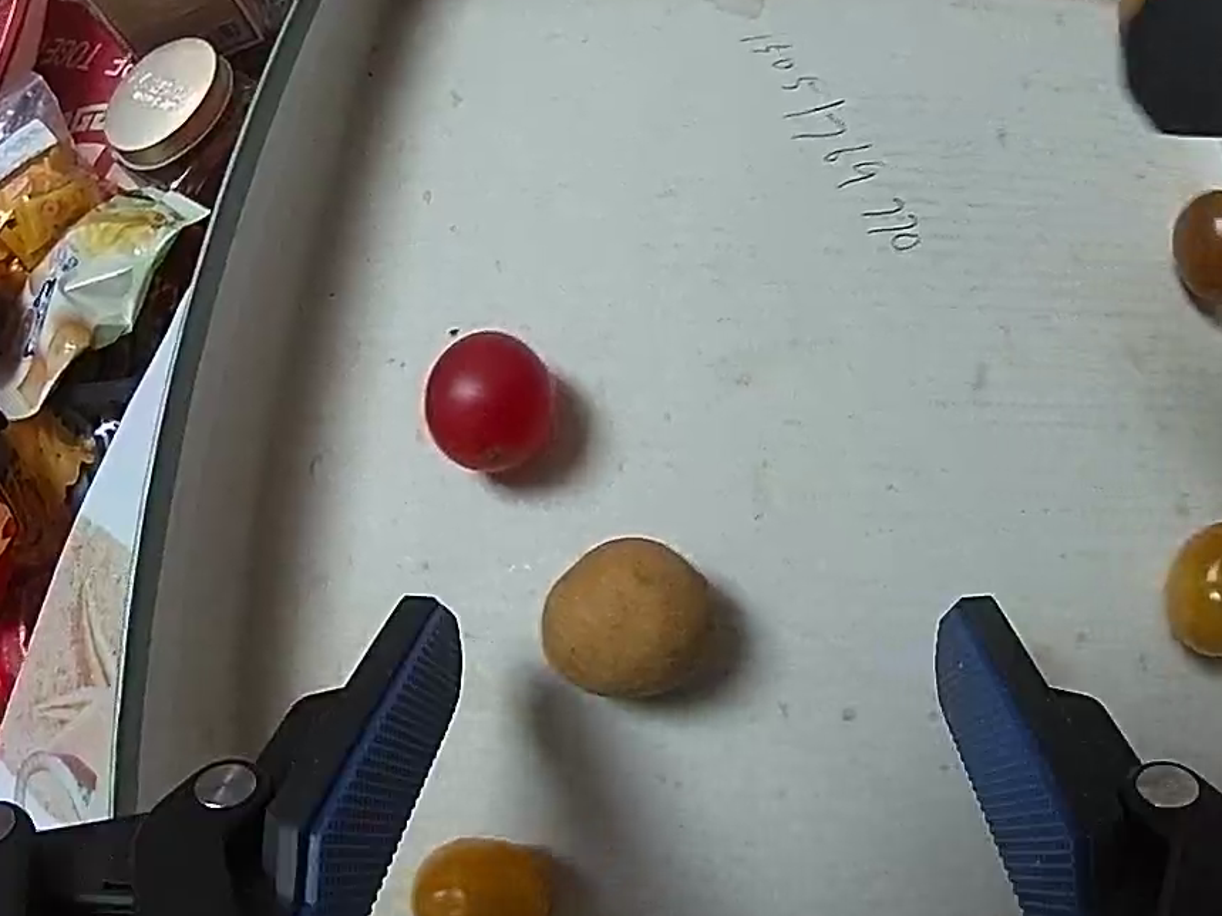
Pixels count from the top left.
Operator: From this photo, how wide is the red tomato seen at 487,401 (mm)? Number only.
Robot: 21
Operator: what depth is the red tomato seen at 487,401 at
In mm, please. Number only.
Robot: 136
